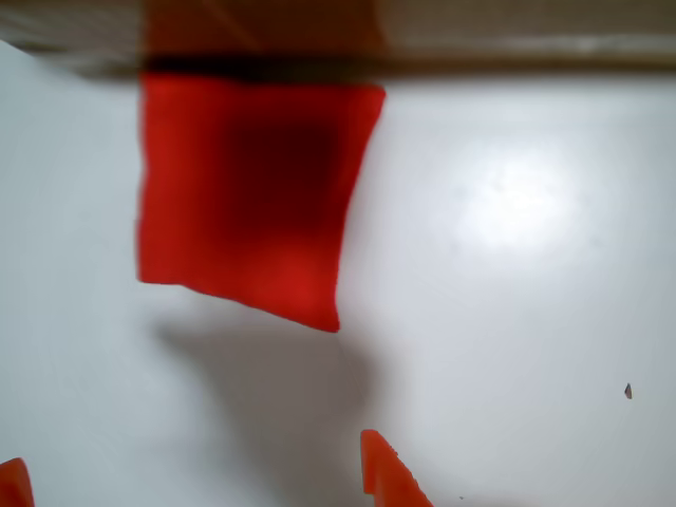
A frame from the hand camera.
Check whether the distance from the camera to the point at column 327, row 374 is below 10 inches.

yep

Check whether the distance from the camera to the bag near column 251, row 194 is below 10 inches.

yep

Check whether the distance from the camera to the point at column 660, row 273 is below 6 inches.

yep

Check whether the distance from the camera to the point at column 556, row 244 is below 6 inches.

yep

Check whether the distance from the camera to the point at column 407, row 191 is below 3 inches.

nope

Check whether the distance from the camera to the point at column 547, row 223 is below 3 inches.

nope

